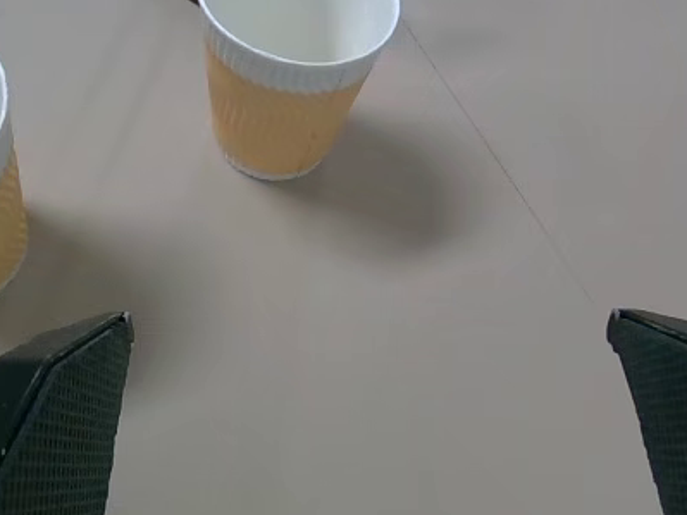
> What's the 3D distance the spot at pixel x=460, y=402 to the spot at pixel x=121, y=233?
Around 15.4 cm, point to point.
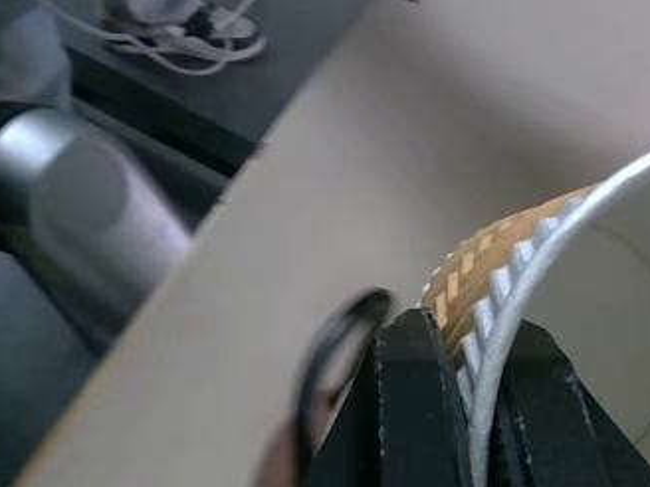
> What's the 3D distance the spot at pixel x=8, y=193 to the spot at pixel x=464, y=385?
Around 42.8 cm, point to point.
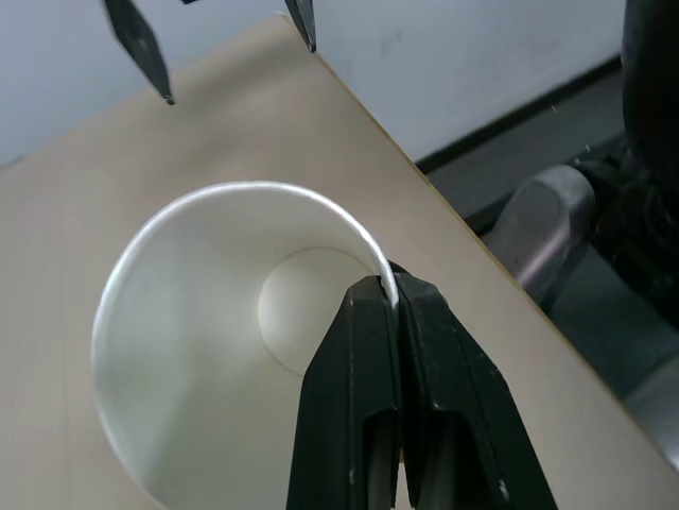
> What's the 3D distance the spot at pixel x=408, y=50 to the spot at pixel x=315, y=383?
Around 78.0 cm, point to point.
